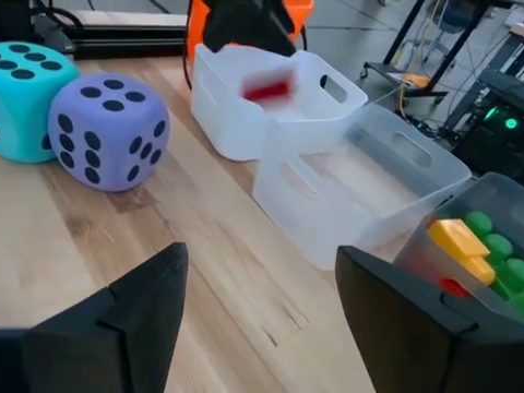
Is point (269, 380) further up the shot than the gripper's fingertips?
no
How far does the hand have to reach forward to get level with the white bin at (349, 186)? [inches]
12.5 inches
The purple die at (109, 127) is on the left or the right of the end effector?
left
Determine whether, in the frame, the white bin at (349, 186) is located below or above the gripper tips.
above
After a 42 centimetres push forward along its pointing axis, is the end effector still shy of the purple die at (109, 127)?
no
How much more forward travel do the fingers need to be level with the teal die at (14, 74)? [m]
0.205 metres
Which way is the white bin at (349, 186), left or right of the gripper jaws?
right
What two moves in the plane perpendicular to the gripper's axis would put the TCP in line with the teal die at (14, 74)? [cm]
left 18.4 centimetres / up 4.9 centimetres
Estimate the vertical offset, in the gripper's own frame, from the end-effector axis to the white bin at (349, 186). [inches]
down 3.3 inches
